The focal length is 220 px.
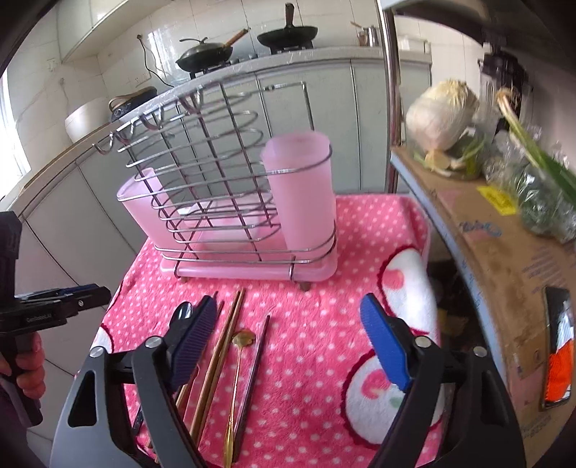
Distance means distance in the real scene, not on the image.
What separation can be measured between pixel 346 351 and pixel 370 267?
118 mm

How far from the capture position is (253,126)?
907mm

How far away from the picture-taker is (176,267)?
297 mm

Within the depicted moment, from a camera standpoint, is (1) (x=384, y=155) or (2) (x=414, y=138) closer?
(2) (x=414, y=138)

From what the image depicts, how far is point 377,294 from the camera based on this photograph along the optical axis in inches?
9.78

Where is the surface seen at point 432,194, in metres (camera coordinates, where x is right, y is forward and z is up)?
(0.251, 0.324, 0.076)

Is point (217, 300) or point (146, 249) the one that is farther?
point (146, 249)

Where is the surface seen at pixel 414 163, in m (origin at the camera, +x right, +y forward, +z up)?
(0.262, 0.391, 0.156)

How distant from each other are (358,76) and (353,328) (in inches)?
37.26

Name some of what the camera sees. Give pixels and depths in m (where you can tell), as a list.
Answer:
- thin dark utensil (254, 367): 0.210 m
- pink dotted cloth (324, 306): 0.252 m
- wire utensil rack (216, 187)
- metal shelf pole (391, 101): 0.406 m
- cardboard-covered shelf (504, 259)
- black spoon (181, 313)

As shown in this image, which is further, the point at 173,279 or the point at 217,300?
the point at 173,279

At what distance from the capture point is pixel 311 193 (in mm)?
188

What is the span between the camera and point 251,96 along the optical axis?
0.81 m

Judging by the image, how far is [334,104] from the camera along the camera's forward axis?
821mm

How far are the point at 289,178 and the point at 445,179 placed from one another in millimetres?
342

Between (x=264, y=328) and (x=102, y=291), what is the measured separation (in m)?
0.19

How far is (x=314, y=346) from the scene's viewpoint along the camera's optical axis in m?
0.22

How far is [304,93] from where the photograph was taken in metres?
0.77
